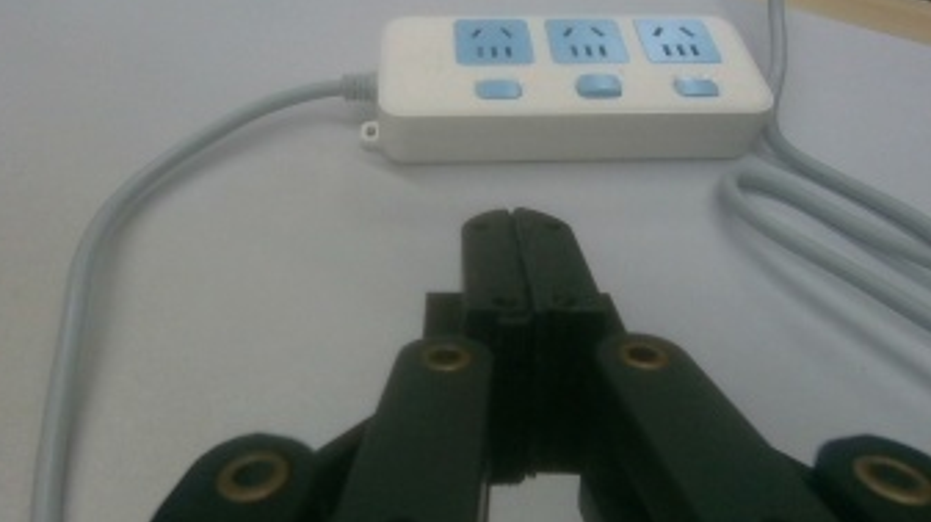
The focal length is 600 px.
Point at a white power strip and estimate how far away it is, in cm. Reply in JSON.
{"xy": [570, 89], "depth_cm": 25.0}
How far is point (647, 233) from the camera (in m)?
0.240
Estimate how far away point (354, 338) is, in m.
0.209
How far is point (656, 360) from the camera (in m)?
0.073
